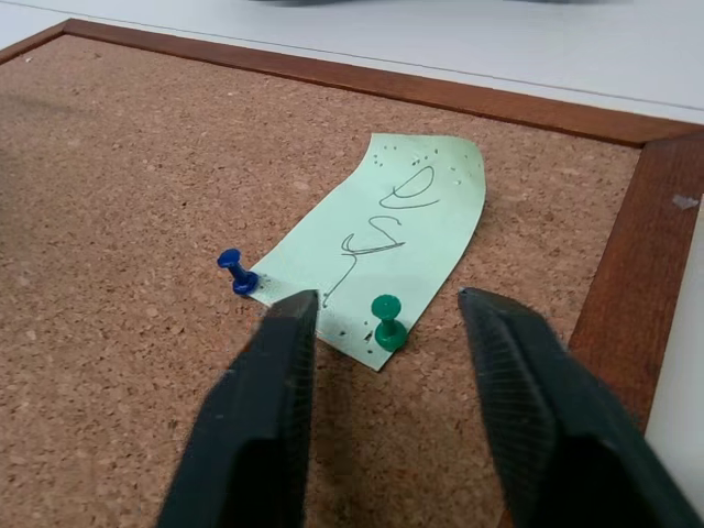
In camera coordinates, point (661,217) has a depth of 4.8 inches.
Point (367,259) is at a depth of 5.0 inches.
Point (334,145) appears at a camera distance of 6.6 inches.
The distance from the camera to point (543,276) is 4.6 inches.
